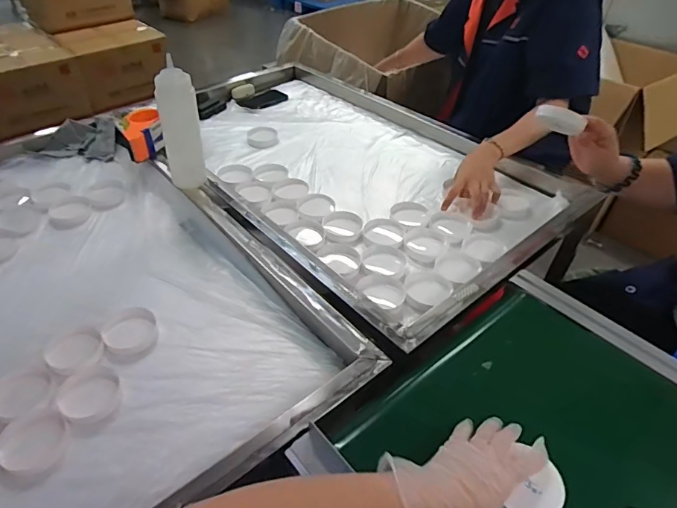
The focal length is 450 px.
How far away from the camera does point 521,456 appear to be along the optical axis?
1.629 ft

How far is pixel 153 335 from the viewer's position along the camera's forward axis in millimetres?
658

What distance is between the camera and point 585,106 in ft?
4.013

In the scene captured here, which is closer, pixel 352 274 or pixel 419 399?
pixel 419 399

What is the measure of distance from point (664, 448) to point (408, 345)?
0.301 metres

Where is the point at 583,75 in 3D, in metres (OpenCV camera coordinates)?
(0.544, -0.399, 1.056)

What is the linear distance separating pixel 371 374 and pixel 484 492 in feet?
0.643

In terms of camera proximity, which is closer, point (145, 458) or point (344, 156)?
point (145, 458)

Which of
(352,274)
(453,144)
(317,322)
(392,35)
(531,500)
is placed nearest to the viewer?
(531,500)

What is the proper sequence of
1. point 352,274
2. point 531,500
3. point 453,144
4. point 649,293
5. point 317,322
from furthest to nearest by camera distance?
point 453,144, point 649,293, point 352,274, point 317,322, point 531,500

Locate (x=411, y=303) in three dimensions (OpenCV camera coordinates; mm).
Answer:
(117, 80, 743)

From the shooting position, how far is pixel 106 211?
897mm

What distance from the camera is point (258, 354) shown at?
0.655 meters

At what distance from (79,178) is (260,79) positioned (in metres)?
0.694

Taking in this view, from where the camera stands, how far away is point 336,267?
0.783 metres

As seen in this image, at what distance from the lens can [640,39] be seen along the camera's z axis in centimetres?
217.9

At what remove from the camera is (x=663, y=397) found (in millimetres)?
594

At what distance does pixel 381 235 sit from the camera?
863 mm

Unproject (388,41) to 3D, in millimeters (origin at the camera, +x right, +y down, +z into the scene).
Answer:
(205, -894, 1919)

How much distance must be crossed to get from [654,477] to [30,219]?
1.053 m

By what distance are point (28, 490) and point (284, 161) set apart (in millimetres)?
801

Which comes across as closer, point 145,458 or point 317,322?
point 145,458

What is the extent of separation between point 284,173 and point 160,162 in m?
0.285
